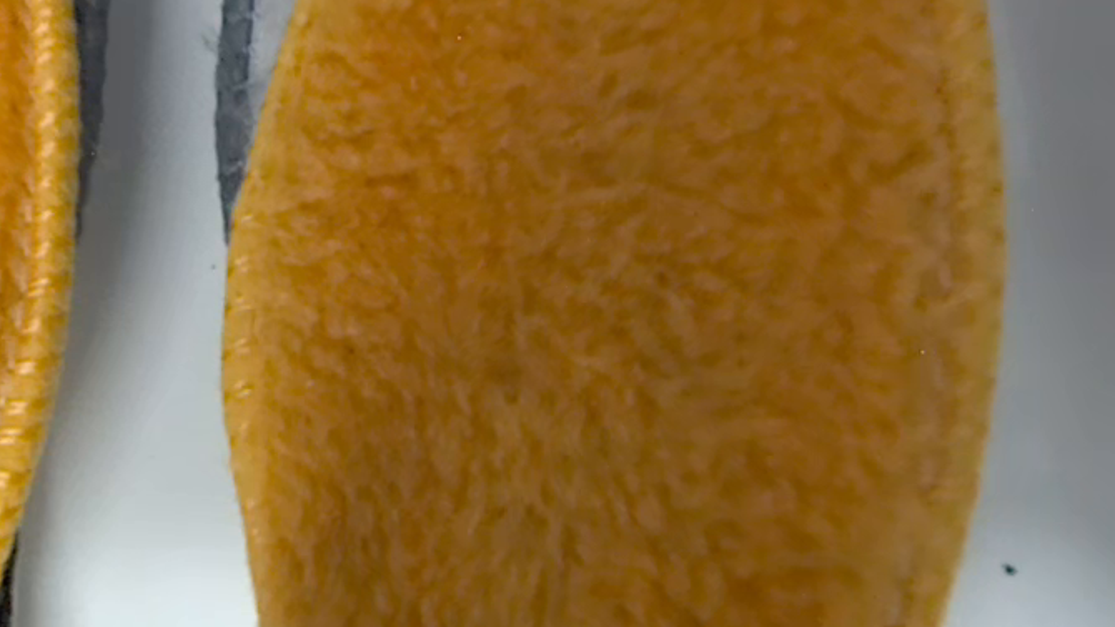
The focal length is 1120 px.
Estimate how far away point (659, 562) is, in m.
0.102
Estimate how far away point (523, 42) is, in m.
0.112
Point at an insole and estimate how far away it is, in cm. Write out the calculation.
Pixel: (618, 215)
Edge pixels: (229, 423), (986, 413)
Size in the image = sqrt((986 - 229)**2 + (423 - 413)**2) = 757 px
Real size ~ 7.3 cm
Distance = focal length * real size / size in the image = 1120 * 7.3 / 757 = 10.8 cm
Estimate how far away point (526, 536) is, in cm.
10.6
